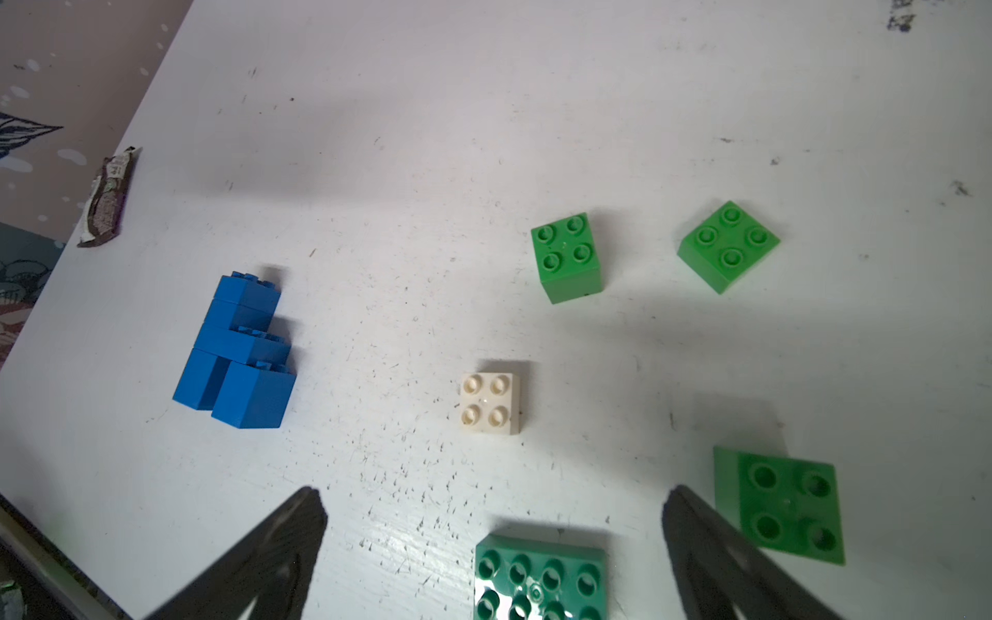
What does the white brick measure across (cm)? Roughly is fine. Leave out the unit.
3
